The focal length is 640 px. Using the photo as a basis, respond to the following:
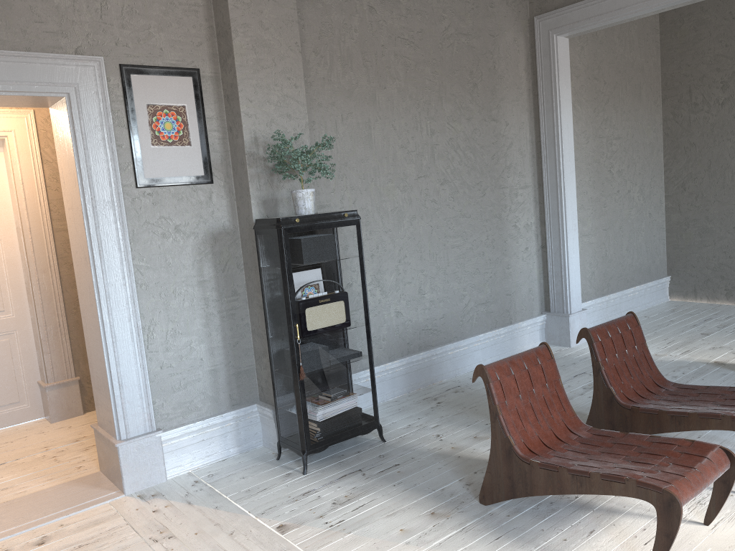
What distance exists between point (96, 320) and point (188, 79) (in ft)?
4.85

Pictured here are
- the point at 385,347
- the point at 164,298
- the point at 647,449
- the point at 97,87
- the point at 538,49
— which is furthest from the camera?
the point at 538,49

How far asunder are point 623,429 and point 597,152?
149 inches

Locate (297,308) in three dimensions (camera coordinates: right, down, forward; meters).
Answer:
(-0.54, 0.19, 3.56)

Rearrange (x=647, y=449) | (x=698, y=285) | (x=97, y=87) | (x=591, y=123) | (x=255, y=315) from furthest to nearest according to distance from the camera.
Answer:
(x=698, y=285) → (x=591, y=123) → (x=255, y=315) → (x=97, y=87) → (x=647, y=449)

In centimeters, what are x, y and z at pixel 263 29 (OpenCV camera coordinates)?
(-79, -147, 381)

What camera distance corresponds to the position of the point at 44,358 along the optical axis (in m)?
4.93

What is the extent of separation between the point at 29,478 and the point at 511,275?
395cm

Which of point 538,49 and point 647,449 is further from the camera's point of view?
point 538,49

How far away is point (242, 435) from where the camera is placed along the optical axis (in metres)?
4.04

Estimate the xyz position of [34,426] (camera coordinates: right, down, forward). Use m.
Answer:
(-2.78, 1.17, 4.91)

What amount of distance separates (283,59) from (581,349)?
11.8 feet

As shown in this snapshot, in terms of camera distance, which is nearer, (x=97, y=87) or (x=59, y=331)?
(x=97, y=87)

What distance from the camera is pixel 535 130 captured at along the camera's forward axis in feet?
19.1

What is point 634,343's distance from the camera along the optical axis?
12.2 ft

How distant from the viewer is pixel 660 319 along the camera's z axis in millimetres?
6607

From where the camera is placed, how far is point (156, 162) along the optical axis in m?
3.62

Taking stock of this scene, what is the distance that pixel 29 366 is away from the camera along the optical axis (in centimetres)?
502

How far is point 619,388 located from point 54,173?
14.3 ft

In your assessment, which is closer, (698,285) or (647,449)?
(647,449)

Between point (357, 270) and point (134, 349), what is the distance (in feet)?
4.40

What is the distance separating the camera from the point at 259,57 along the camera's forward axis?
150 inches

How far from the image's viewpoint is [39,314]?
4.89m
